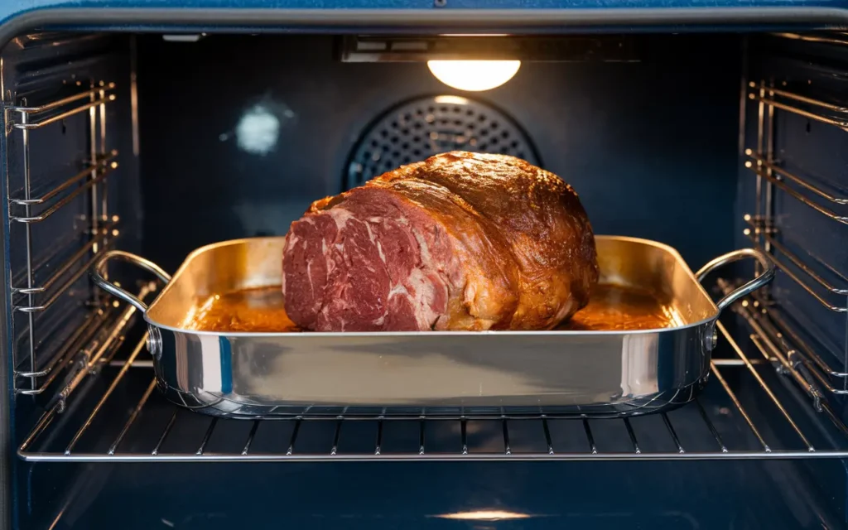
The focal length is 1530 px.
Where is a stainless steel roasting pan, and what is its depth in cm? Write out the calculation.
Pixel: (431, 353)
Edge pixels: (151, 348), (711, 348)
Size in the image = 711 - 151 = 560 px
Real size ≈ 37.0 cm
Depth = focal length × real size / size in the image = 1530 × 37.0 / 560 = 101.1 cm
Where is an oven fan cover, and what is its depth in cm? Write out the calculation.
Pixel: (434, 135)
Edge pixels: (351, 150), (519, 125)
Size in the image = √((519 - 351)² + (150 - 125)²) = 170 px
Real size ≈ 14.2 cm
Depth = focal length × real size / size in the image = 1530 × 14.2 / 170 = 127.8 cm
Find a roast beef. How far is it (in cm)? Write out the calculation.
Pixel: (443, 251)
Edge pixels: (282, 267), (593, 236)
Size in the image = √((593 - 282)² + (267 - 236)²) = 313 px
Real size ≈ 22.7 cm
Depth = focal length × real size / size in the image = 1530 × 22.7 / 313 = 111.0 cm
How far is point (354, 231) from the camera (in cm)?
110.4
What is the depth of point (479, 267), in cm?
107.8
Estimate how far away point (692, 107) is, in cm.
128.0
